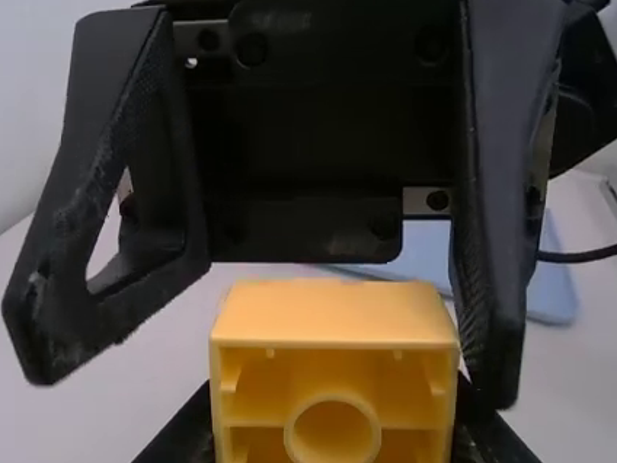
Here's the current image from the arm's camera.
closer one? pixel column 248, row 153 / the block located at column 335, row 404 block located at column 335, row 404
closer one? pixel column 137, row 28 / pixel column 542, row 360 pixel column 137, row 28
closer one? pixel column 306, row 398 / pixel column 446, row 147 pixel column 306, row 398
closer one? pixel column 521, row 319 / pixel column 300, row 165 pixel column 521, row 319
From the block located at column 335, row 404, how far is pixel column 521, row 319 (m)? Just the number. 0.027
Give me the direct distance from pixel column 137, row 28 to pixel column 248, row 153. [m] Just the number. 0.042
